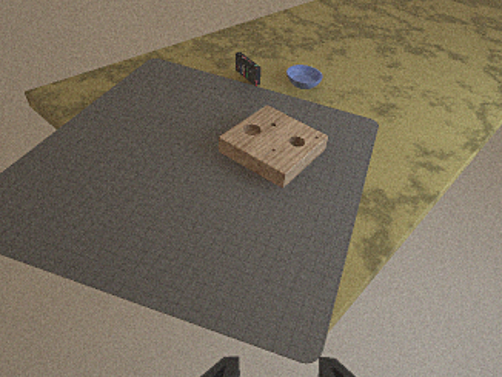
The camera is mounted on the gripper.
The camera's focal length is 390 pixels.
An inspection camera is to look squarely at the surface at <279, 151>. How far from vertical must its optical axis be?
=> Approximately 1°
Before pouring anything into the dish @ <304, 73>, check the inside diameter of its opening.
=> Approximately 6 cm
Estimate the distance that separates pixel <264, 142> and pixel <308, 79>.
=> Approximately 23 cm
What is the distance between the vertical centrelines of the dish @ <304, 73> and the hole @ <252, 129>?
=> Approximately 20 cm
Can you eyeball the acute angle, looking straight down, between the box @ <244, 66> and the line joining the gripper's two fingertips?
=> Approximately 51°
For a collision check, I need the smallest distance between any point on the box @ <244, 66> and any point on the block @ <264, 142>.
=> Approximately 9 cm
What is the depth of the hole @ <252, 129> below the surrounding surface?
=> Approximately 1 cm
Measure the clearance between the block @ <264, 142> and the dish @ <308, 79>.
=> Approximately 10 cm
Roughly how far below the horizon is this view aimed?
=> Approximately 44°
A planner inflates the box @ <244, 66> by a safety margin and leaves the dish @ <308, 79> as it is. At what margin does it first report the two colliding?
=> Approximately 5 cm
